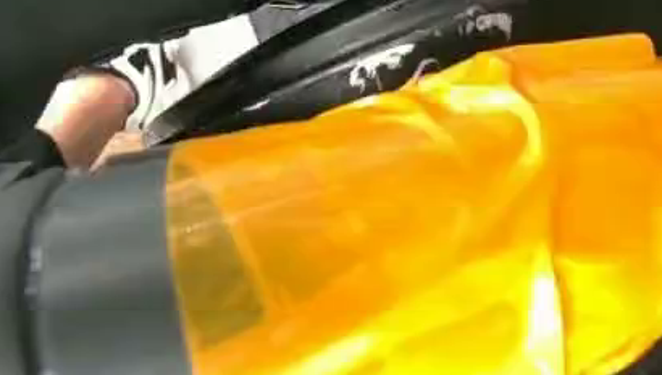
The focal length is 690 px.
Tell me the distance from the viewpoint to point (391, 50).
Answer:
~8.5 cm.
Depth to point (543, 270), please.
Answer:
~6.4 cm.
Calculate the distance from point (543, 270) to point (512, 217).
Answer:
~0.6 cm.
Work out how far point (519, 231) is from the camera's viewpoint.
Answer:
~6.4 cm.
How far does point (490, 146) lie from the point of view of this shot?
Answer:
~6.4 cm.
